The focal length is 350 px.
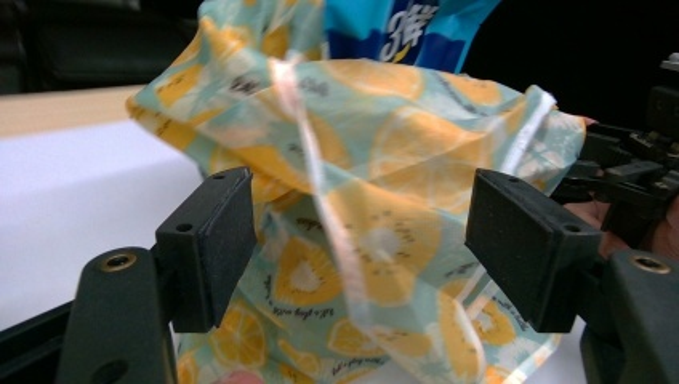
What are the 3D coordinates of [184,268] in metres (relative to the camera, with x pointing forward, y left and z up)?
(0.072, 0.032, -0.016)

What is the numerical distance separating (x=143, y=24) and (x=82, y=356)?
1246 mm

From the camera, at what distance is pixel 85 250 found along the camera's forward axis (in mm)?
246

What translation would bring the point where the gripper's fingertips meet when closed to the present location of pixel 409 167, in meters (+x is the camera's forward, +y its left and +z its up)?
(0.040, -0.020, 0.013)

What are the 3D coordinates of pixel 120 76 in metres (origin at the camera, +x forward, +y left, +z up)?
(0.860, 0.545, 0.291)

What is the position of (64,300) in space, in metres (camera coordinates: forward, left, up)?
(0.218, 0.174, -0.068)

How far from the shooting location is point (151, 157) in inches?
13.26

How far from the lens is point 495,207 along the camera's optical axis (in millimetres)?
92

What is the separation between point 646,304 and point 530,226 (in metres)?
0.025

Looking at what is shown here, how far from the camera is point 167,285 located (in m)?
0.068

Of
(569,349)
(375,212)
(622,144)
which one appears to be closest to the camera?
(375,212)

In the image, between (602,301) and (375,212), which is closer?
(602,301)

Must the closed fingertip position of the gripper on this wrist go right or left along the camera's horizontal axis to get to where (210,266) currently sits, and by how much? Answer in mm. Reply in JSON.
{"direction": "left", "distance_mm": 37}

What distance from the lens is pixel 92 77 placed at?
2.683 ft

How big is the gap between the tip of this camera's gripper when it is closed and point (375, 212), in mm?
28

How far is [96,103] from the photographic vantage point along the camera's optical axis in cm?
38.6

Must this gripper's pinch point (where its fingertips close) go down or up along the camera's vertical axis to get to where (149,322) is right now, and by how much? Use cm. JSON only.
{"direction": "down", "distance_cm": 1.9}

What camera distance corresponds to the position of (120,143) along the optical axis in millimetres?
337

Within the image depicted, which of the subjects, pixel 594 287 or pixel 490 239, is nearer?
pixel 594 287

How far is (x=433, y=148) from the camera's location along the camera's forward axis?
0.496 feet

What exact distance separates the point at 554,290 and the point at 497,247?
1.9 centimetres

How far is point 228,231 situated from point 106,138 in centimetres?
32.7

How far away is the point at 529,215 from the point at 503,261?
0.016m

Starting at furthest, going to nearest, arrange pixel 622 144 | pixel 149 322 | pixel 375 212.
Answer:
1. pixel 622 144
2. pixel 375 212
3. pixel 149 322

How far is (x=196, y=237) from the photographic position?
7.0cm

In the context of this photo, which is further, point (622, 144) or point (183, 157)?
point (183, 157)
